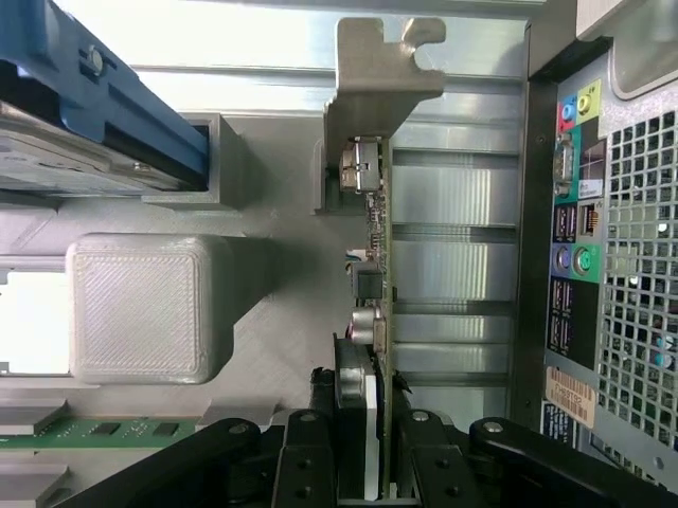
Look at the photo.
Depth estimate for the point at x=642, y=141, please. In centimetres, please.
About 15.0 centimetres from the camera.
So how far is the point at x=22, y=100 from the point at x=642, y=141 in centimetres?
My estimate is 18.4 centimetres.
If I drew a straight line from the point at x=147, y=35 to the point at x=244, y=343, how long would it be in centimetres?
Around 16.9 centimetres.
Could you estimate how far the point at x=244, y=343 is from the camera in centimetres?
Estimated at 21.8 centimetres.
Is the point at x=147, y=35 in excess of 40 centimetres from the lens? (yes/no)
no
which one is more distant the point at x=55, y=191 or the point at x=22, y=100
the point at x=55, y=191
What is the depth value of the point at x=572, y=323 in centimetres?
The depth is 18.9 centimetres.
